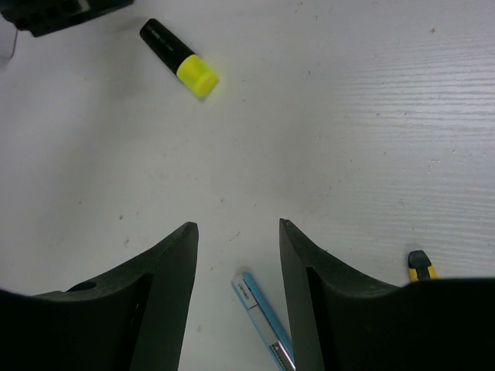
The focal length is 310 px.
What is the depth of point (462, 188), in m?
0.20
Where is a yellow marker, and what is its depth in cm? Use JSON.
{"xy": [174, 53], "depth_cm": 27.8}
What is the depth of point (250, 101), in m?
0.26
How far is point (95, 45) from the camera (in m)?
0.35
